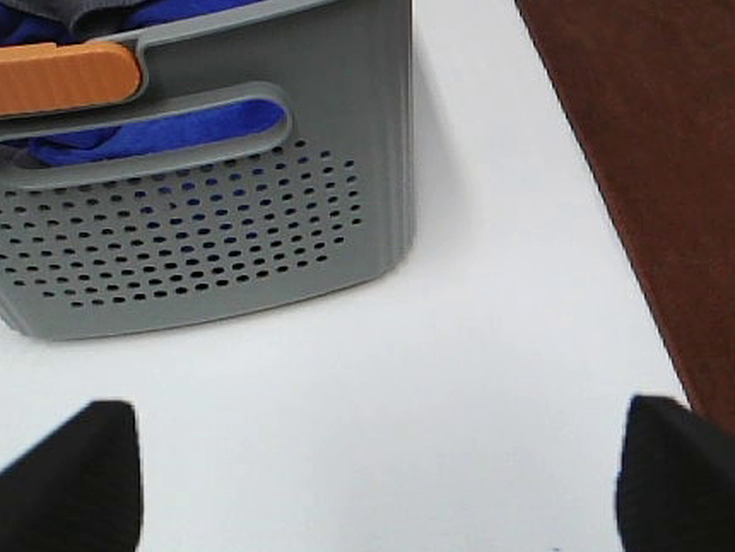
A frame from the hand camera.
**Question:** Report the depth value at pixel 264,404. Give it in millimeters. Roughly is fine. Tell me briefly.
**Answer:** Estimated at 424 millimetres.

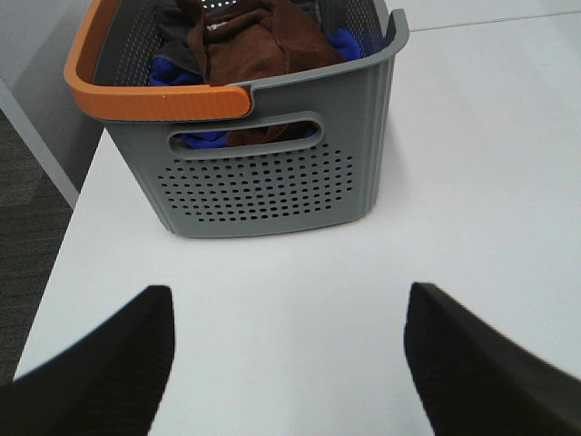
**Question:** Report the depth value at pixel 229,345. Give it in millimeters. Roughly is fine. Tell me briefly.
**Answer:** Estimated at 387 millimetres.

